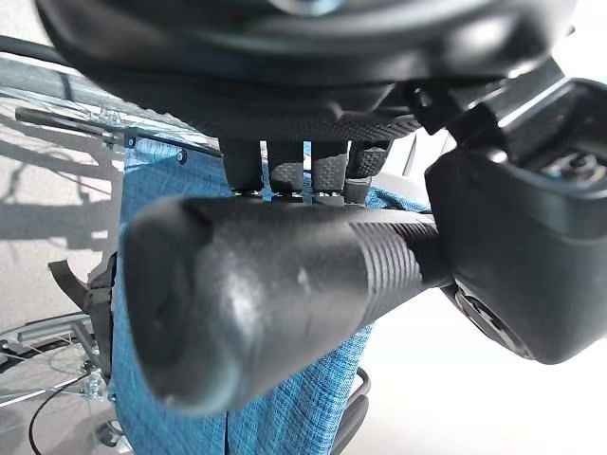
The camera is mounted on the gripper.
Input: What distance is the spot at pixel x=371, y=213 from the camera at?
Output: Somewhere near 3.2 in.
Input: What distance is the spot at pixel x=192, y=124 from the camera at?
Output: Somewhere near 2.7 in.
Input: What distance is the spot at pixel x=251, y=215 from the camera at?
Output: Somewhere near 2.1 in.
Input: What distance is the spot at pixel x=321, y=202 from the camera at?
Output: Somewhere near 5.2 in.
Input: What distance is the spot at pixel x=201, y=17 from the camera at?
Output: Somewhere near 1.6 in.
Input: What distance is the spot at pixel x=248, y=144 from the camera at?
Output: Somewhere near 4.3 in.
